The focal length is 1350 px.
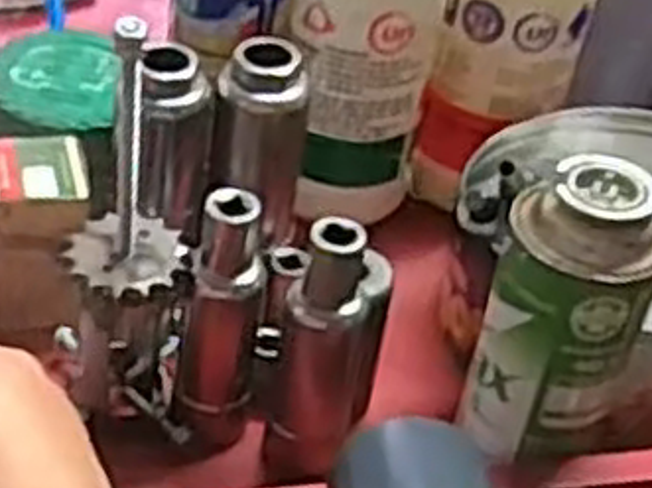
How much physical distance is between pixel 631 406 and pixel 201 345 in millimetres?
210

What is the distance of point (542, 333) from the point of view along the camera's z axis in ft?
1.928

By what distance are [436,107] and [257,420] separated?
24.9 centimetres

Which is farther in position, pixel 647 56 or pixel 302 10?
pixel 647 56

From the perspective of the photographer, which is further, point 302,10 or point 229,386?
point 302,10

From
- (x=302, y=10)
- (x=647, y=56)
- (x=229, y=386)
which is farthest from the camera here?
(x=647, y=56)

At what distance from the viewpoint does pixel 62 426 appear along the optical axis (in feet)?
1.735

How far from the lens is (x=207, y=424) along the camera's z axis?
2.226 feet

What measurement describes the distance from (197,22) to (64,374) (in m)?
0.204

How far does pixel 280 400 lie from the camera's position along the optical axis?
65.3 cm

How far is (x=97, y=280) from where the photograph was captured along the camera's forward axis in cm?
60.1

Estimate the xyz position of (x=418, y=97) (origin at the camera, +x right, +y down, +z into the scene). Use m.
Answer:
(0.051, -0.083, 0.783)

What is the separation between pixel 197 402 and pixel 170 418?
20 millimetres

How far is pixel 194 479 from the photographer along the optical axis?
67.1 centimetres

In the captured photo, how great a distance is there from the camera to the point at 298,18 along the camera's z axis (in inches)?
29.47

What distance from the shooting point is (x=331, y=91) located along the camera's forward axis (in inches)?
30.29

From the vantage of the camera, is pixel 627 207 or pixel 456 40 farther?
pixel 456 40

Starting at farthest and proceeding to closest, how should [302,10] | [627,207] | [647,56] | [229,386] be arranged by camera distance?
[647,56], [302,10], [229,386], [627,207]

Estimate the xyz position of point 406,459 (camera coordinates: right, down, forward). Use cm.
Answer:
(2.9, 7.9, 49.8)

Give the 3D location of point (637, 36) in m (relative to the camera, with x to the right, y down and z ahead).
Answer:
(0.181, -0.122, 0.836)

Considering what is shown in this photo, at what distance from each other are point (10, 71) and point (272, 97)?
0.157 metres

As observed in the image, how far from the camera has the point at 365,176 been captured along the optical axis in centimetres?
81.9

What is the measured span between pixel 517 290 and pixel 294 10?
0.233m
